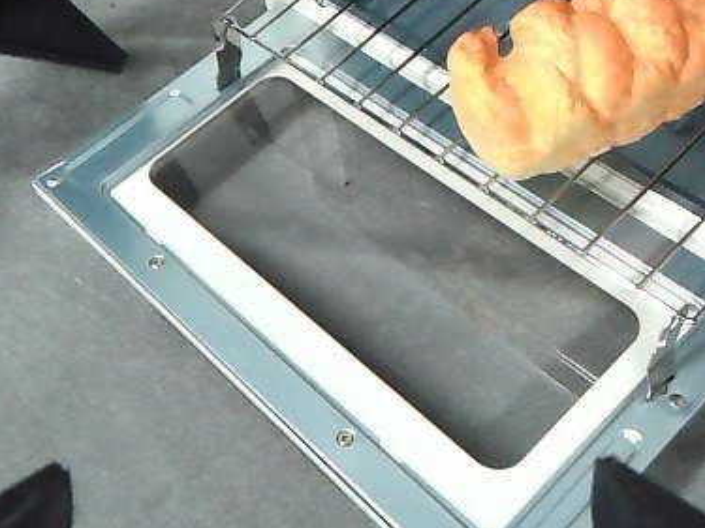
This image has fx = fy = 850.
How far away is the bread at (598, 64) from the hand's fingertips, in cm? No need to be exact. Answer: 22 cm away.
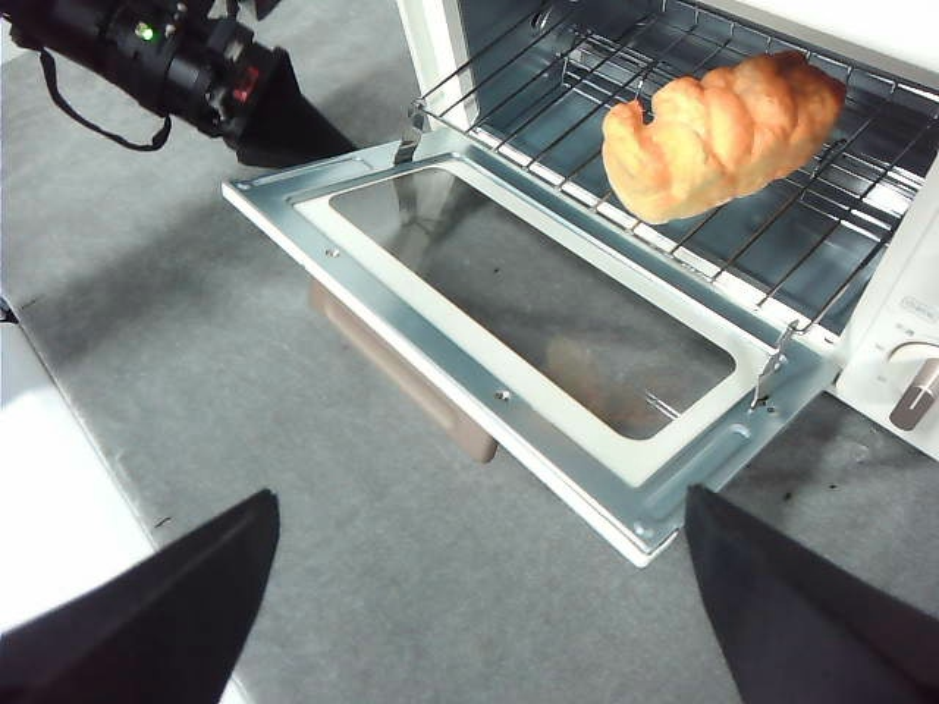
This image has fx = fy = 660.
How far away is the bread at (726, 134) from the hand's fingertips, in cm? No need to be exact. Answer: 23 cm away.
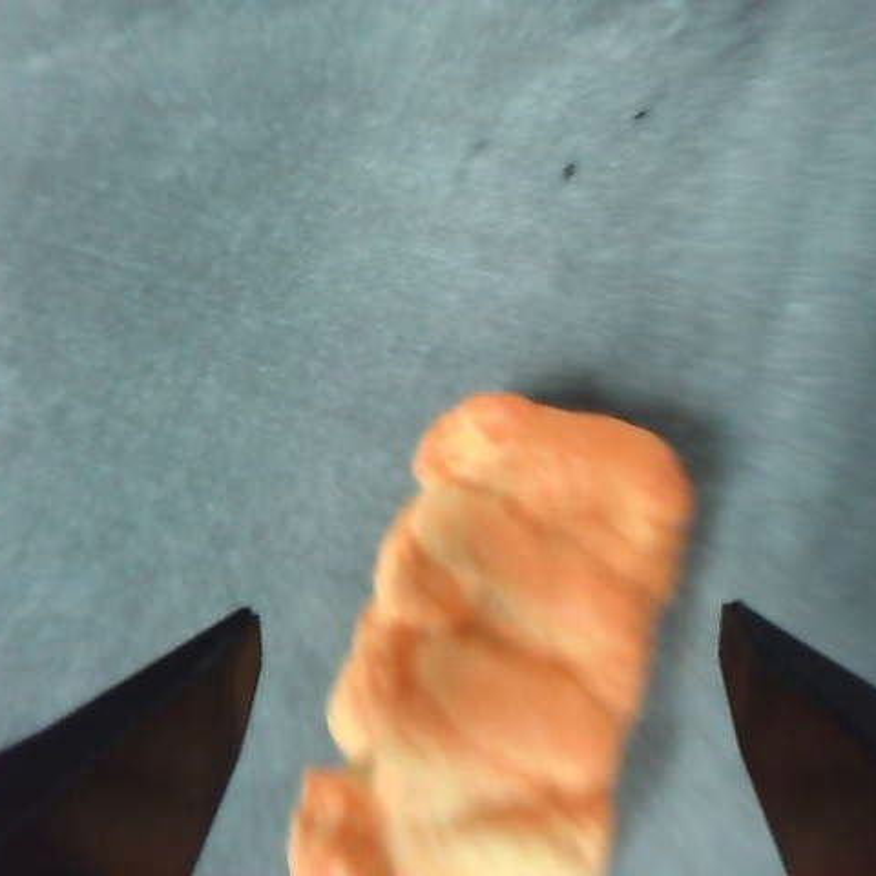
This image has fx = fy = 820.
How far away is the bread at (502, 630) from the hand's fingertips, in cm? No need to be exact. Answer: 3 cm away.
